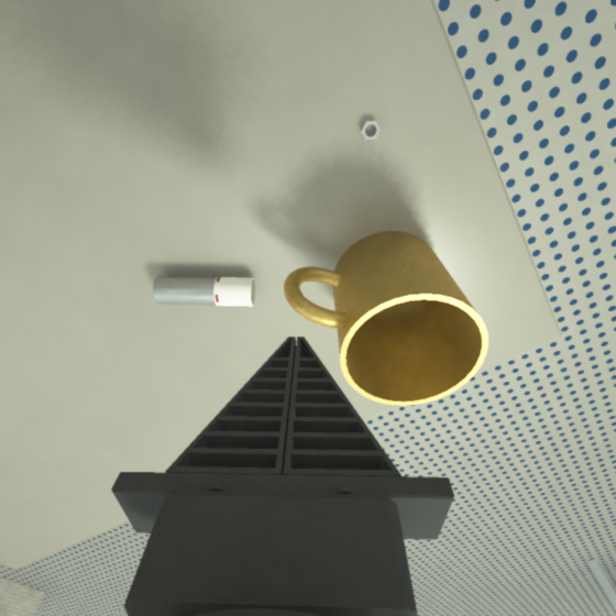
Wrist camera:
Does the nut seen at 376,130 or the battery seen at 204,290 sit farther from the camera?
the battery
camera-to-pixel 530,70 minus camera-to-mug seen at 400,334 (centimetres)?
45.5 cm
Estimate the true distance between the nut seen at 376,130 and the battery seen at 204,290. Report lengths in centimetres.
15.3 cm
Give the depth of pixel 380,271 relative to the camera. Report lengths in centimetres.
20.1 cm
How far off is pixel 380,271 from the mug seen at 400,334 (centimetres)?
8.4 cm
